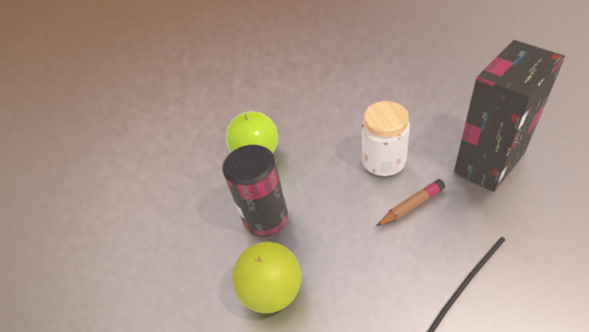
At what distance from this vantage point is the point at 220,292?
1.773 ft

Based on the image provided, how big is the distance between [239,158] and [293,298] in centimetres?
18.0

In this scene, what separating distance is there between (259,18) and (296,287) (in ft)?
2.29

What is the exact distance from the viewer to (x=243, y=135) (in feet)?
2.06

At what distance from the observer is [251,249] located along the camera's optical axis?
1.625 ft

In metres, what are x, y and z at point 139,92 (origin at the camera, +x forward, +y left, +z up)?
(0.850, 0.310, 0.146)

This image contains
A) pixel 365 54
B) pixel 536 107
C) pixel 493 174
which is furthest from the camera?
pixel 365 54

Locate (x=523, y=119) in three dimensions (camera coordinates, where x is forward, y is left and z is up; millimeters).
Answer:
(488, -267, 54)

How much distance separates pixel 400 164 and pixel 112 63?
67.8cm

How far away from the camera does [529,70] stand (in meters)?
0.49

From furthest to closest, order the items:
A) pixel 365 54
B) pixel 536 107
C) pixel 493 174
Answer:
1. pixel 365 54
2. pixel 493 174
3. pixel 536 107

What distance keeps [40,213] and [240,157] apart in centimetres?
37.4

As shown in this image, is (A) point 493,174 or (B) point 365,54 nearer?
(A) point 493,174

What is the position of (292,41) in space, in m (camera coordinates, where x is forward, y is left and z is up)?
(0.901, 0.004, 0.264)

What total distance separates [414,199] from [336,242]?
12.4cm

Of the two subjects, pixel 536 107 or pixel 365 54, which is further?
pixel 365 54

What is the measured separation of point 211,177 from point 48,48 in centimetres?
64.3

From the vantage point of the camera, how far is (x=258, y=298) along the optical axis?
466mm

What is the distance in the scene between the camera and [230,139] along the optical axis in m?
0.64

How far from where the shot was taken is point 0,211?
68.5 cm

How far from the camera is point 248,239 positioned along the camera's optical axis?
587 mm

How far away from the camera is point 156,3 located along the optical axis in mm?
1098
